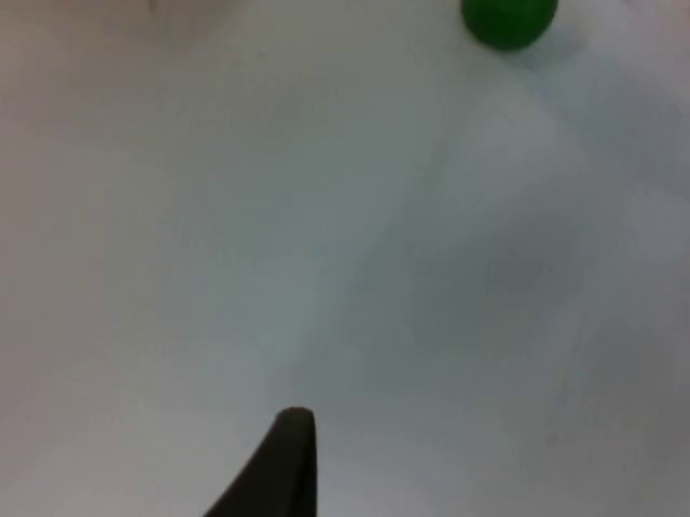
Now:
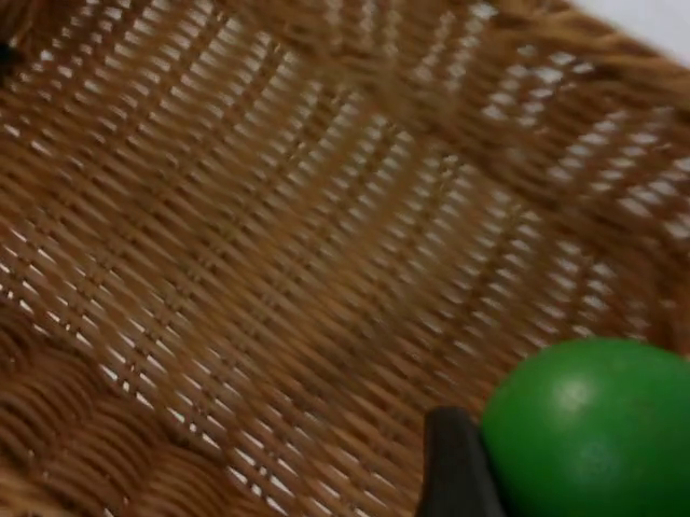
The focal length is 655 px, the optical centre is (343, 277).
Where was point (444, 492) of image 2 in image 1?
on the gripper
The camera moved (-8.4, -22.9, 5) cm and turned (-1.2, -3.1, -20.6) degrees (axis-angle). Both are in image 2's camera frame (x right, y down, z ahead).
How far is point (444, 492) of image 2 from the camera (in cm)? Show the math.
Match in image 1: it moves with the camera, so can't triangulate
Depth by eye ≈ 8.7 cm
